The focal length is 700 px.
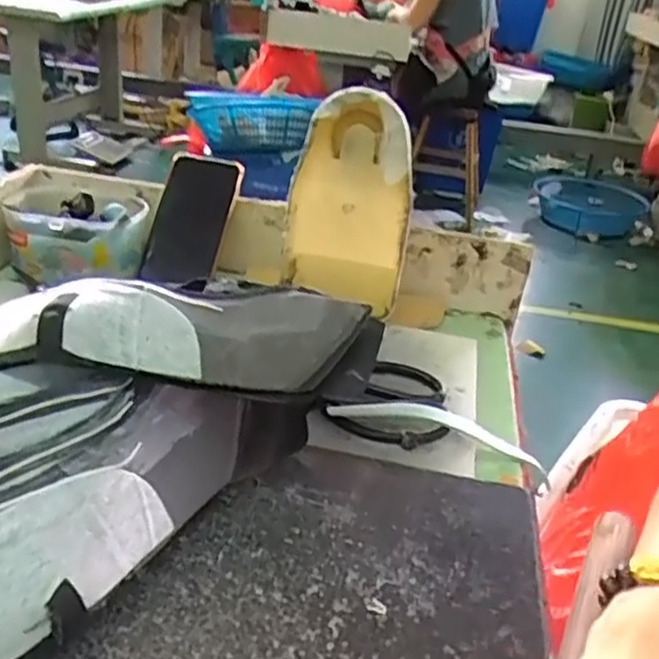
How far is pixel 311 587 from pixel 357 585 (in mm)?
25

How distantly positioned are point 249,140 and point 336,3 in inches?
26.15

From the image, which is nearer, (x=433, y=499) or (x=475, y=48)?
(x=433, y=499)

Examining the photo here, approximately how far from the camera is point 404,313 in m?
0.738

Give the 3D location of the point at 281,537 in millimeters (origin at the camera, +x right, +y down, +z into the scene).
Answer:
(-28, 120, 405)

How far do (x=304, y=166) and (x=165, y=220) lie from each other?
7.14 inches

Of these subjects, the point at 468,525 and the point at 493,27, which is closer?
the point at 468,525

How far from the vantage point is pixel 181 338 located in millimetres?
394

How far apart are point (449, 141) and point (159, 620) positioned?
2.580m

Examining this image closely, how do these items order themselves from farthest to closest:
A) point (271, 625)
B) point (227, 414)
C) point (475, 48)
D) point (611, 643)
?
point (475, 48) → point (227, 414) → point (271, 625) → point (611, 643)

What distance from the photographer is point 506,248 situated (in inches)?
27.36

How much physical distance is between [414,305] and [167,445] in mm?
397

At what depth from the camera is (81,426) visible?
1.182ft

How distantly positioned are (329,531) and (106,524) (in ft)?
0.433

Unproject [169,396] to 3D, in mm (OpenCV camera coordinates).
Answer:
(-91, 38, 397)

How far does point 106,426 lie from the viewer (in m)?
0.366

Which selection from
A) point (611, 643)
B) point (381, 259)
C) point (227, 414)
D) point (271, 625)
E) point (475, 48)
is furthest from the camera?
point (475, 48)

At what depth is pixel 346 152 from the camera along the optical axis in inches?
23.35

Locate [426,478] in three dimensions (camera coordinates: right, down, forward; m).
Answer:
(0.064, 0.099, 0.463)

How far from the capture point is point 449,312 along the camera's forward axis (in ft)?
2.415

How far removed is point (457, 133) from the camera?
2.658 meters

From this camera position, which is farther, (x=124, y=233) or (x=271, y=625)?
(x=124, y=233)

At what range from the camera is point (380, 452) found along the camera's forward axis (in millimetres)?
482
